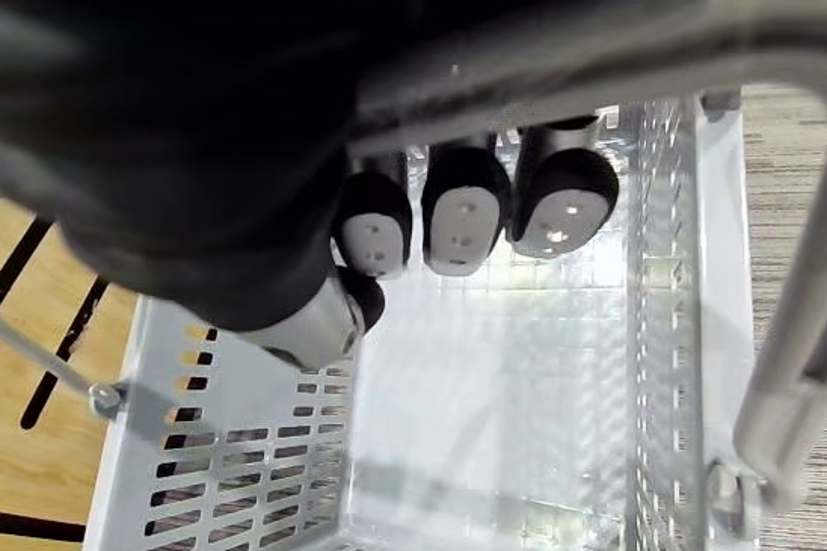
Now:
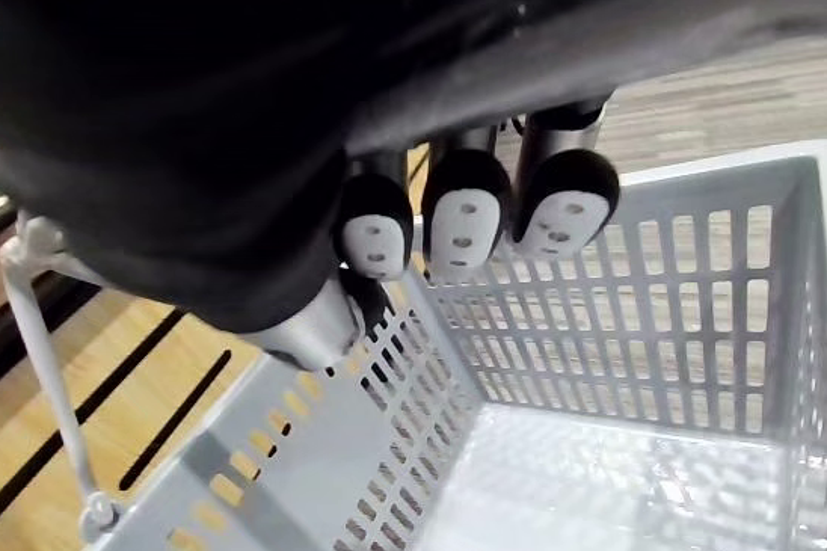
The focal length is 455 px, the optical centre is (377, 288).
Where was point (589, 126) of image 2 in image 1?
on the gripper
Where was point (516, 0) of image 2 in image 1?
on the gripper
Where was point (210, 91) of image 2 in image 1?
on the gripper
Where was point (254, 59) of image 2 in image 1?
on the gripper
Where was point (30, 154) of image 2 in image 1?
on the gripper
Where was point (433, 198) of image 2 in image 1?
on the gripper
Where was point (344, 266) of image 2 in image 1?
on the gripper
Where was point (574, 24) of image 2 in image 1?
on the gripper
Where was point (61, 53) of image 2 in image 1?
on the gripper
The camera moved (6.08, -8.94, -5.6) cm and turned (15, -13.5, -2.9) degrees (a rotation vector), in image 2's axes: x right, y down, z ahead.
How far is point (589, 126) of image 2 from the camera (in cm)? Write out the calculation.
Match in image 1: it moves with the camera, so can't triangulate
Estimated depth ≈ 9.9 cm
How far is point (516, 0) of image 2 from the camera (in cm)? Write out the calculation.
Match in image 1: it moves with the camera, so can't triangulate
Estimated depth ≈ 5.0 cm
